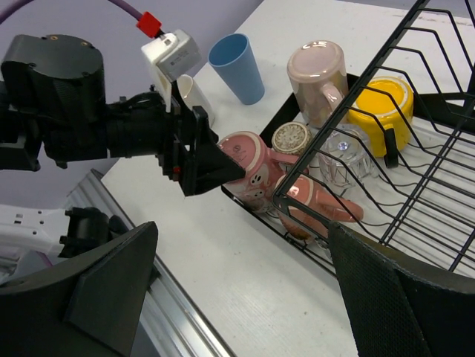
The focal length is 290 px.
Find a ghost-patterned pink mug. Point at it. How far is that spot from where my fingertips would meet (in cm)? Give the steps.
Where the fingertips would meet: pixel (240, 218), depth ≈ 14.9 cm
Ghost-patterned pink mug: pixel (245, 146), depth ≈ 41.0 cm
Forward = object depth - fingertip depth = 41.0 - 14.9 = 26.1 cm
Right of the fingertips ≈ 0.4 cm
Down from the fingertips ≈ -6.9 cm
Distance = √(forward² + right² + down²) = √(26.1² + 0.4² + (-6.9)²) = 27.0 cm
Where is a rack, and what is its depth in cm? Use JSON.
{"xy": [418, 202], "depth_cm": 41.2}
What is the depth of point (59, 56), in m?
0.224
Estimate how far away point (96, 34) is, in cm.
62.2
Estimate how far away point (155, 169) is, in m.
0.679
